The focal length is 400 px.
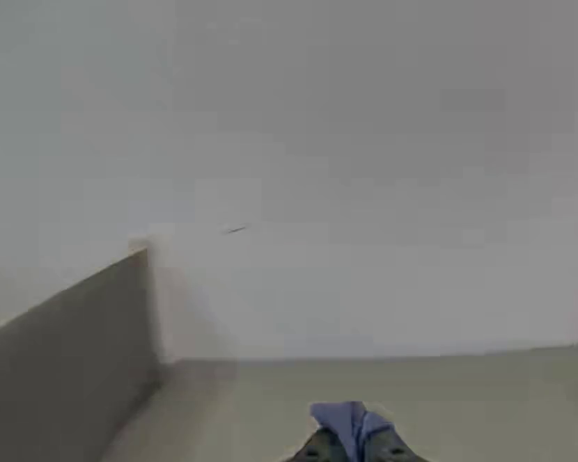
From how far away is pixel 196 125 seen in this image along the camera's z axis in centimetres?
108.5

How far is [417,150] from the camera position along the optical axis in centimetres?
102.6

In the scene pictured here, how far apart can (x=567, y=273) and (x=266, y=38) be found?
1.15 meters

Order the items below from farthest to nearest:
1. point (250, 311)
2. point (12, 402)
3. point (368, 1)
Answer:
1. point (250, 311)
2. point (368, 1)
3. point (12, 402)

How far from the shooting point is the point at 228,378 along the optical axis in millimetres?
1071

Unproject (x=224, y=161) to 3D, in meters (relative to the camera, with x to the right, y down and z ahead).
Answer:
(-0.181, -0.193, 1.093)

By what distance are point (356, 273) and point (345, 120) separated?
430mm

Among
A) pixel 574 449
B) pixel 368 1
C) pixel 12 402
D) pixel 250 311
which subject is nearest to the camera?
pixel 12 402

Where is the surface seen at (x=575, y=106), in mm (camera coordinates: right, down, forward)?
(831, -400, 934)

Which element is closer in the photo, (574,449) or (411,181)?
(574,449)

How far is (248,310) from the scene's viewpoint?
1.16 meters

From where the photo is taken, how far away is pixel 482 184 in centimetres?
101.9

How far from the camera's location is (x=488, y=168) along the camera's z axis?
1.01 m

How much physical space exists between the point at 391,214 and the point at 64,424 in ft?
3.10

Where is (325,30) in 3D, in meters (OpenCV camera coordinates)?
(0.083, -0.549, 0.998)

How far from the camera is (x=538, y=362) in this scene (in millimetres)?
986

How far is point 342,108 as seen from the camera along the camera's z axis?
103.2 cm

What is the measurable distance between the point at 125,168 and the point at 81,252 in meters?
0.32

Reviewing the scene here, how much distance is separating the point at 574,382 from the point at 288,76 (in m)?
1.17

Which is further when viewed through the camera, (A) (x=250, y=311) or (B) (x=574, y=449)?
(A) (x=250, y=311)

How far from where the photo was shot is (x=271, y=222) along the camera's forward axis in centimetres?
110.7

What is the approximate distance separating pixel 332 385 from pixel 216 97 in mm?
849

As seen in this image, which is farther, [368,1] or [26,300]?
[26,300]
